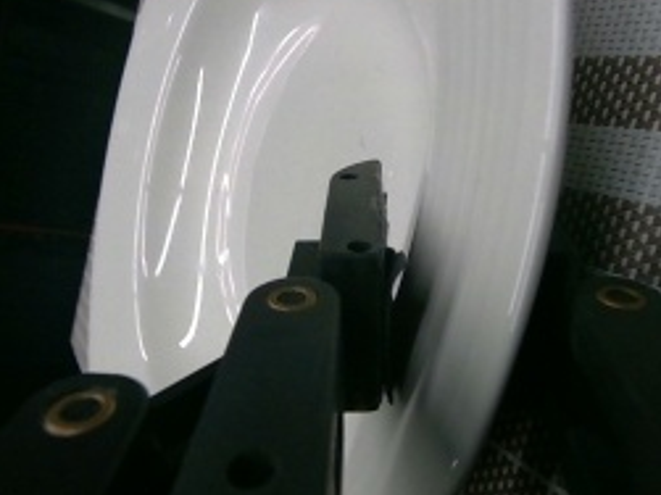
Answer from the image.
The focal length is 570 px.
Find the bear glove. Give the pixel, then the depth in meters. No bear glove visible.
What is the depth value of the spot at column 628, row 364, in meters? 0.060
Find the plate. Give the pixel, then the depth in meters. column 264, row 117, 0.181m
